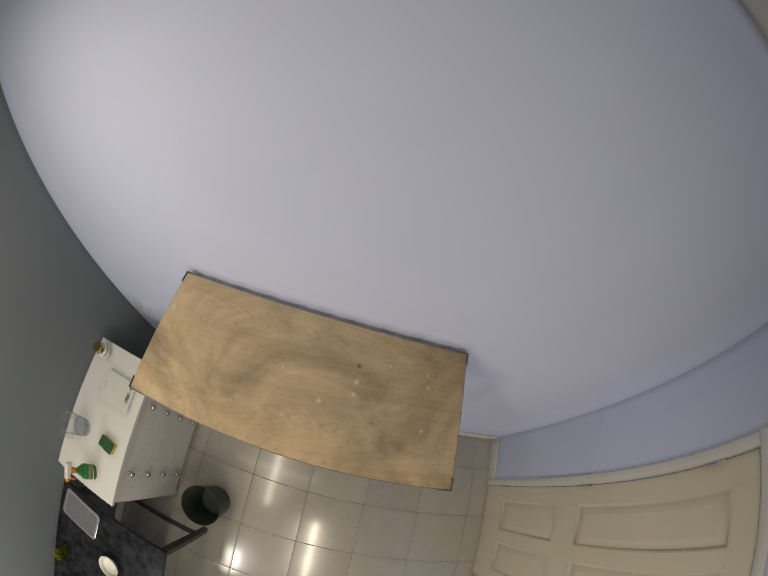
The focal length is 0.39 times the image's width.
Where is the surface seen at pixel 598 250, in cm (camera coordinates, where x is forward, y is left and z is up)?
(44.5, -39.3, 6.9)

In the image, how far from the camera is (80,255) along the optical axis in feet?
2.904

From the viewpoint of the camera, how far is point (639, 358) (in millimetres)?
719

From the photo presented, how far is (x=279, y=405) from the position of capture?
0.661 meters

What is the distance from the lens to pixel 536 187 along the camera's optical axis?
1.268 ft

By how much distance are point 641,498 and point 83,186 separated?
238.9 cm

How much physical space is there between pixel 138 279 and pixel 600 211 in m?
1.574

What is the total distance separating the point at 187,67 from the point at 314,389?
0.731 m

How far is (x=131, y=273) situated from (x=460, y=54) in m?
1.412

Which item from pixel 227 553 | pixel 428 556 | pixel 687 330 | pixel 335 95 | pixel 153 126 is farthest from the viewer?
pixel 428 556

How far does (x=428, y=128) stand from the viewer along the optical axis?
355 millimetres

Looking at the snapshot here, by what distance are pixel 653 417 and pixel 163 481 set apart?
8.811ft

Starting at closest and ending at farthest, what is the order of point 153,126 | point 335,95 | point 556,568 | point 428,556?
point 335,95, point 153,126, point 556,568, point 428,556

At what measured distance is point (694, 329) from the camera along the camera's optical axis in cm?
53.4

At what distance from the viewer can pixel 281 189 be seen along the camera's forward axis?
492 mm

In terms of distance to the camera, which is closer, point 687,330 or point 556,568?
point 687,330

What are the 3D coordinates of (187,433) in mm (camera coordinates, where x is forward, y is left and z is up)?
(1560, 1347, -998)

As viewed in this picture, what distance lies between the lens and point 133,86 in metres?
0.314

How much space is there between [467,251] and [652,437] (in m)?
1.266

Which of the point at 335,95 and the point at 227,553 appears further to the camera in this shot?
the point at 227,553

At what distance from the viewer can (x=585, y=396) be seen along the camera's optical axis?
41.79 inches

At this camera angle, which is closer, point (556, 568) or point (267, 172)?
point (267, 172)

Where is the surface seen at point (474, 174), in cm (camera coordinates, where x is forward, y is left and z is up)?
(39.8, -13.2, 16.5)
